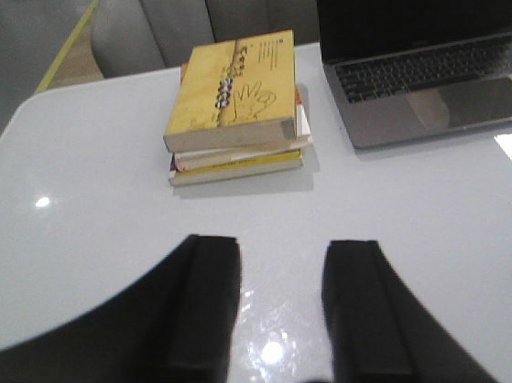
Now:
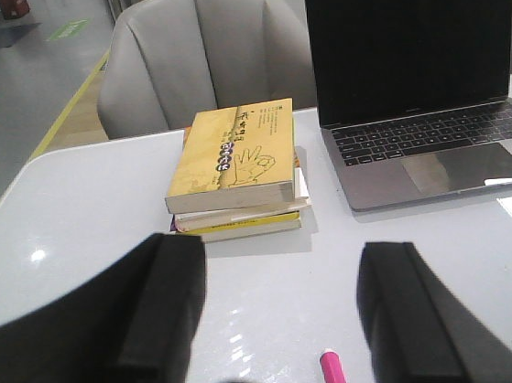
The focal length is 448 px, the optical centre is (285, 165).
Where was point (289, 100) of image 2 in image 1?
[290, 32]
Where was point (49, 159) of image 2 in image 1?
[44, 99]
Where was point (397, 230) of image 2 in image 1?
[401, 168]
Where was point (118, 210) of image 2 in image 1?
[117, 150]
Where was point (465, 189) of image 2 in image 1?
[472, 125]
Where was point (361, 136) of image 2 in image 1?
[365, 72]
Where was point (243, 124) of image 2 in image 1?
[242, 59]
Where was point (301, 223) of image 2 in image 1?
[303, 162]
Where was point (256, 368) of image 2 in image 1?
[258, 303]
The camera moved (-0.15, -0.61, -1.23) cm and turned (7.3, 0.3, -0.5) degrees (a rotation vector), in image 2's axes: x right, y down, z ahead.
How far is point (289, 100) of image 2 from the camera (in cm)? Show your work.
Match in image 1: (290, 32)
Lens distortion: small
Corrected for the turn = (290, 32) rotated by (-7.3, -0.3, 0.5) degrees = (288, 92)
Shift in y = 92 - 100 = -8 px, too small to triangulate
Depth by eye ≈ 65.3 cm
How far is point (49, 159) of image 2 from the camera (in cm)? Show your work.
Match in image 1: (44, 99)
Lens distortion: small
Corrected for the turn = (44, 99) rotated by (-7.3, -0.3, 0.5) degrees = (44, 154)
Shift in x = 44 - 49 = -5 px, too small to triangulate
Depth by eye ≈ 73.6 cm
